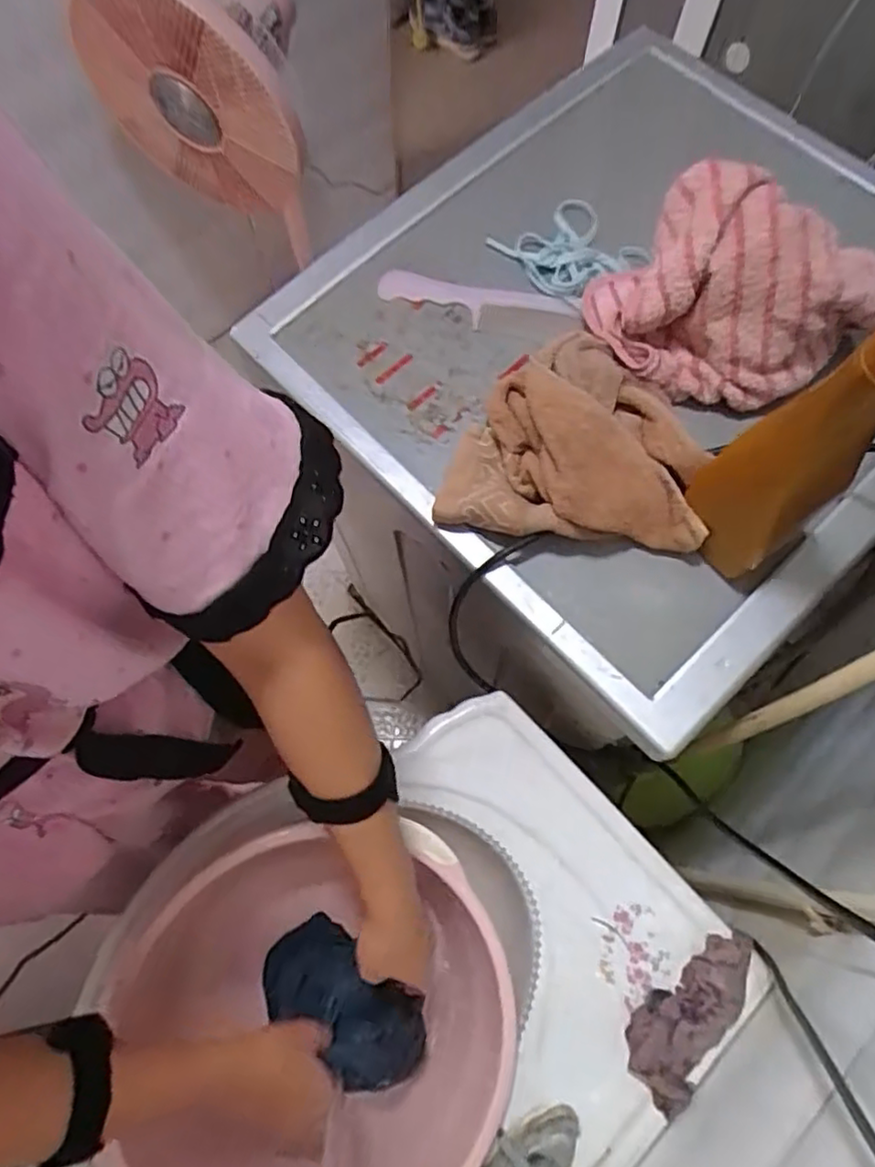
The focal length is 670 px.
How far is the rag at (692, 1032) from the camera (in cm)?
55.7
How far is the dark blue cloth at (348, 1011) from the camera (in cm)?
58.8
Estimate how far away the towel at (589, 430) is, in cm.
56.9
